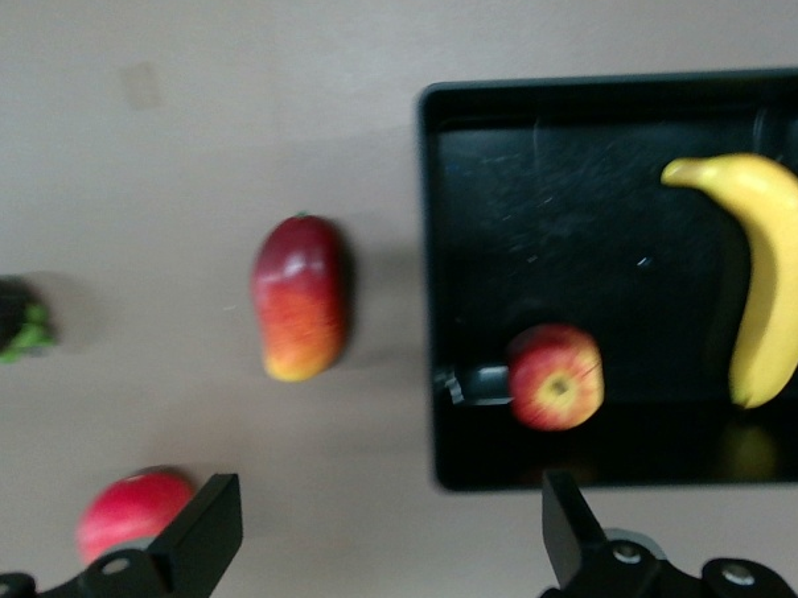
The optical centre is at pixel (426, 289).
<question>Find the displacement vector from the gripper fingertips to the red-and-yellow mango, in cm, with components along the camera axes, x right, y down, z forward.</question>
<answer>(-7.1, -5.6, 17.1)</answer>
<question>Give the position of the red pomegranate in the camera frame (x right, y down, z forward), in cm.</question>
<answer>(-22.4, 16.9, 38.3)</answer>
